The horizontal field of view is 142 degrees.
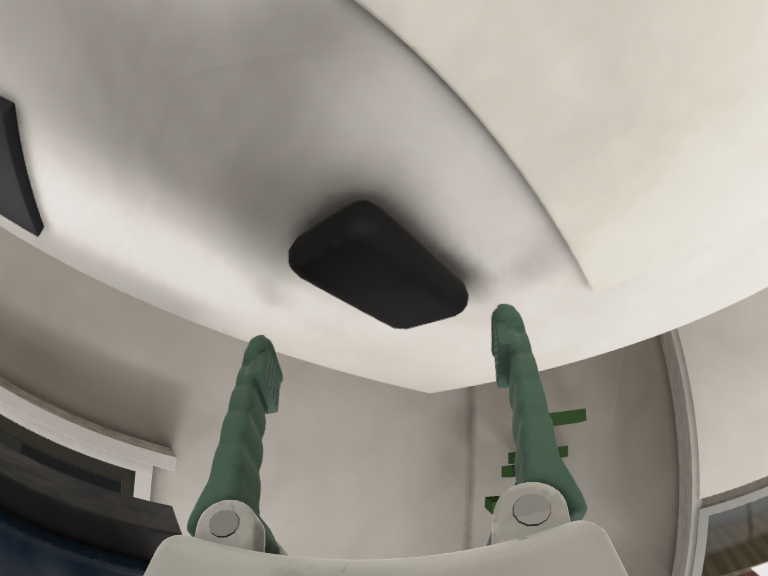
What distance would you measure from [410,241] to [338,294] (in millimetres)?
49

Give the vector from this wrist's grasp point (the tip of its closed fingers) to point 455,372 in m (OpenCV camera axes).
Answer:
(0.093, 0.076, 0.207)

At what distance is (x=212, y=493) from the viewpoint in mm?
68

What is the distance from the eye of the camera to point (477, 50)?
0.07 m

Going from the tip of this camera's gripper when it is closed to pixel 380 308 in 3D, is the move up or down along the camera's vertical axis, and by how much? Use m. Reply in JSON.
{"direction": "up", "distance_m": 0.022}

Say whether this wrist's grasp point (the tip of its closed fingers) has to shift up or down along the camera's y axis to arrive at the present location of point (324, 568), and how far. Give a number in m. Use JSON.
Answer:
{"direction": "down", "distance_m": 0.019}

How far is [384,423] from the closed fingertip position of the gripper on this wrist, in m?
1.11

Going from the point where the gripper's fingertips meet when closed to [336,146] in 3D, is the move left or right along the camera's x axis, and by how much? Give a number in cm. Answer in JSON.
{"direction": "left", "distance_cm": 1.7}

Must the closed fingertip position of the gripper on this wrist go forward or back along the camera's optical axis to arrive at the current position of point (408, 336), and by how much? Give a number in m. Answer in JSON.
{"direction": "forward", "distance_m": 0.102}

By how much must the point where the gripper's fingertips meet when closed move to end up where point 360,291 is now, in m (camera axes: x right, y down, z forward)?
(-0.011, -0.031, -0.016)

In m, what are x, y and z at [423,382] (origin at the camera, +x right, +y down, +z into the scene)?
(0.058, 0.138, 0.435)

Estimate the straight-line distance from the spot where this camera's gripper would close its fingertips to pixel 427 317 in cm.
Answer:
3.2

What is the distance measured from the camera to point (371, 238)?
0.12 meters

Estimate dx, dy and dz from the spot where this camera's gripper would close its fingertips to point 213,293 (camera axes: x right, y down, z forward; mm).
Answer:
(-138, -29, 52)

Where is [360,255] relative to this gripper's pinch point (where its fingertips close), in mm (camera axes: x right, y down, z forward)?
(-9, -47, -43)

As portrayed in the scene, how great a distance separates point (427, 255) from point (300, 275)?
0.06 m

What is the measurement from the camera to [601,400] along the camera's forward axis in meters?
1.06

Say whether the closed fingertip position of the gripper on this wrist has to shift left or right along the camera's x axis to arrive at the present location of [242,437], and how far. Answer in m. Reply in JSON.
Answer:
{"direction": "left", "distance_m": 0.051}

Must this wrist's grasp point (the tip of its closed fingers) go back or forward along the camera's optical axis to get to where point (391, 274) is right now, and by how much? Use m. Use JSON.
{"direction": "back", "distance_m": 0.032}

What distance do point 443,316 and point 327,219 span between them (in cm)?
8.8
